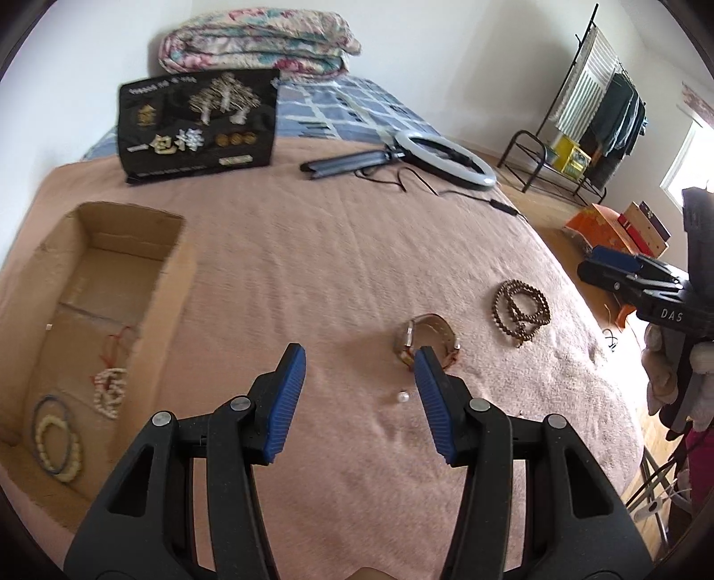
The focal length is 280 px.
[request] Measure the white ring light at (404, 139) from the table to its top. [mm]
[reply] 32mm
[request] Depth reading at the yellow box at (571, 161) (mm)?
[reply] 1470mm
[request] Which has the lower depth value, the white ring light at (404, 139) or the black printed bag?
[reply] the black printed bag
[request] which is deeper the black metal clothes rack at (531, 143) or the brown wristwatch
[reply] the black metal clothes rack
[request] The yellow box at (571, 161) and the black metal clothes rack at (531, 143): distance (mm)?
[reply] 356mm
